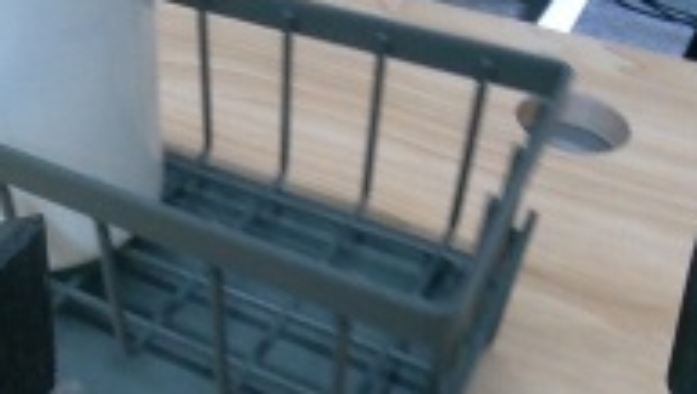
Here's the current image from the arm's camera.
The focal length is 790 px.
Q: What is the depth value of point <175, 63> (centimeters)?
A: It's roughly 37.7 cm from the lens.
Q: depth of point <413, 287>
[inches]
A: Roughly 8.9 in.
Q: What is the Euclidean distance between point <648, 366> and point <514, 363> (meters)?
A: I get 0.042 m.
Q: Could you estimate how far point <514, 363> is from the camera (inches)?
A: Around 9.8 in.
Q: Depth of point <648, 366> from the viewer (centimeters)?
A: Around 25.1 cm.
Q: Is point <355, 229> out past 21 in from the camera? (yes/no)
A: No
